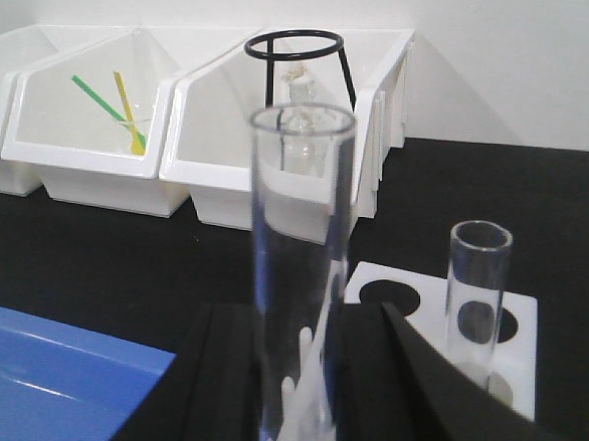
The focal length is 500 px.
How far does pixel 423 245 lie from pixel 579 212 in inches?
5.65

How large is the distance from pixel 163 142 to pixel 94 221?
0.419ft

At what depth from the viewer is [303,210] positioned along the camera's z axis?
0.087 meters

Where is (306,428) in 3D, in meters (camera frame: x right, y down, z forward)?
(0.002, 0.044, 0.105)

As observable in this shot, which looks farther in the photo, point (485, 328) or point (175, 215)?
point (175, 215)

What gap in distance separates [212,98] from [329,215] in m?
0.339

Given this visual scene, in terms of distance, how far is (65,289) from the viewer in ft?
1.212

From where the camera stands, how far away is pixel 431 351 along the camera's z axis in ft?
0.299

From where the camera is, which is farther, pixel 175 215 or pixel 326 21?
pixel 326 21

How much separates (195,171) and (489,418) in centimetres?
32.9

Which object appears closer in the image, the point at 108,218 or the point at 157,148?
the point at 157,148

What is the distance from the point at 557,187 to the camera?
458mm

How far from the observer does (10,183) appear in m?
0.486

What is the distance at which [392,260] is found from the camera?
14.94 inches

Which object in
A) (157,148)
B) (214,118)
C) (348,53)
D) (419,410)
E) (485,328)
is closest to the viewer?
(419,410)

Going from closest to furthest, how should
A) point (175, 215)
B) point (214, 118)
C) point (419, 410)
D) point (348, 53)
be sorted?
point (419, 410) < point (214, 118) < point (175, 215) < point (348, 53)

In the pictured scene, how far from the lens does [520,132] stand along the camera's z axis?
501 millimetres

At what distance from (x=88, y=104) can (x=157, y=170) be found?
0.505ft

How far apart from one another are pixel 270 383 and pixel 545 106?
1.566 ft

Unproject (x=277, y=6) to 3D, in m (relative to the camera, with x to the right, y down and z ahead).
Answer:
(-0.018, -0.227, 0.522)

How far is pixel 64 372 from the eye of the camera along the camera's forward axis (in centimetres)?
28.2

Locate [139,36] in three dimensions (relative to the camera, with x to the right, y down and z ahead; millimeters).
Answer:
(-172, -204, 548)

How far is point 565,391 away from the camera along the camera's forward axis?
27.7 cm
